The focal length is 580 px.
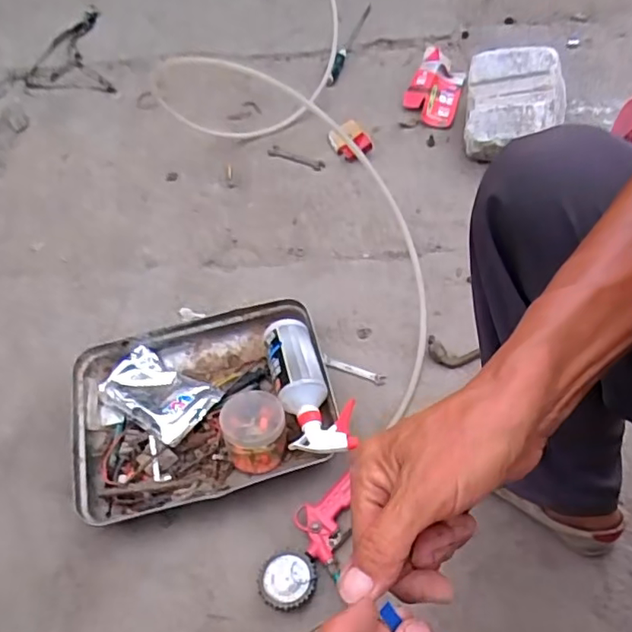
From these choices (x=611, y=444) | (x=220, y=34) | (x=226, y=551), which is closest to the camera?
(x=611, y=444)

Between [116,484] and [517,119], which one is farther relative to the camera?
[517,119]

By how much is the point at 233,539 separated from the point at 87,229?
0.690 m

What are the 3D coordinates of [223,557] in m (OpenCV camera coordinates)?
(-0.119, 0.319, 0.748)

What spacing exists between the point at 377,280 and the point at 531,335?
0.715 m

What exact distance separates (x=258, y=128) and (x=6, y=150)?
0.529 meters

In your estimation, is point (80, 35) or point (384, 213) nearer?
point (384, 213)

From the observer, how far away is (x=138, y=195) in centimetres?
118.0

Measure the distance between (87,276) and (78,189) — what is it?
222mm

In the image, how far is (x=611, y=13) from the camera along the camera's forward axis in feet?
4.302

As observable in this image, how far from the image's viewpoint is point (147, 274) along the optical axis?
107.1 cm

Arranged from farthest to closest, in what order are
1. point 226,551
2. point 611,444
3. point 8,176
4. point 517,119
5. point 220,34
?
point 220,34, point 8,176, point 517,119, point 226,551, point 611,444

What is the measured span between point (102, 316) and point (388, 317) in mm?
482

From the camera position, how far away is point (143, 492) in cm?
78.0

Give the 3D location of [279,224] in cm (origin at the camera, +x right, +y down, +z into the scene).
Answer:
(-6.1, -16.5, 110.4)

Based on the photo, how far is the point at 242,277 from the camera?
1043mm

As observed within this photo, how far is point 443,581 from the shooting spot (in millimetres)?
268

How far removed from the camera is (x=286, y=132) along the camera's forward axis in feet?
4.084

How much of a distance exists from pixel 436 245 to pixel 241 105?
564 mm

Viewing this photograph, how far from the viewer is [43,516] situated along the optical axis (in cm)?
81.4

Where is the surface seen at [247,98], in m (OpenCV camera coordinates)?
(-0.137, -0.459, 1.309)

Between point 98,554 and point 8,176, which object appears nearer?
point 98,554

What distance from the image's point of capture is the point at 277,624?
689mm
